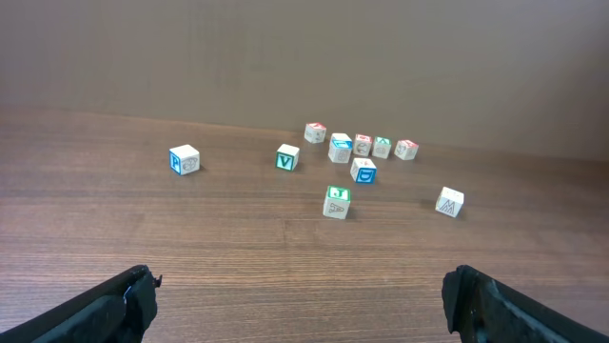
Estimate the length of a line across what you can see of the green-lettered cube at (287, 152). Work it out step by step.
True span ≈ 4.0 cm
Edges: (284, 168), (290, 144)
Span in pixels = √((290 - 284)² + (168 - 144)²) = 25 px
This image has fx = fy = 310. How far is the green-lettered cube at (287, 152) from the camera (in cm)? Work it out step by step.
Distance = focal length × true span / span in pixels = 310 × 4.0 / 25 = 49.6 cm
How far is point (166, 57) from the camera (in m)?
0.522
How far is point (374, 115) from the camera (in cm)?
64.0
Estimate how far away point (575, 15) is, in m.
0.590
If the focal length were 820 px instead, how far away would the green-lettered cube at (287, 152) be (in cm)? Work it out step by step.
Distance = focal length × true span / span in pixels = 820 × 4.0 / 25 = 131.2 cm
